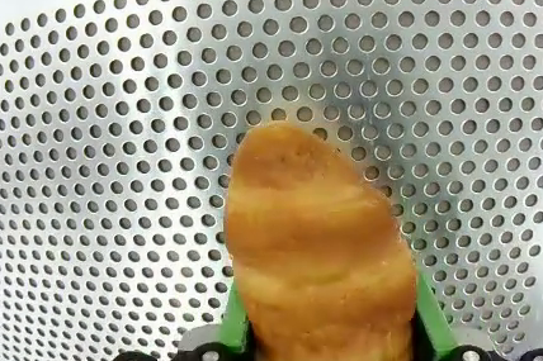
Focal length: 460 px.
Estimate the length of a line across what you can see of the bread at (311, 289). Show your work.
True size ≈ 4.5 cm
Endpoints: (242, 301), (413, 273)
Size in the image = √((413 − 242)² + (301 − 273)²) = 173 px
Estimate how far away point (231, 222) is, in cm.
11.3
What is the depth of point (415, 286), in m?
0.118
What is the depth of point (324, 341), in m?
0.107
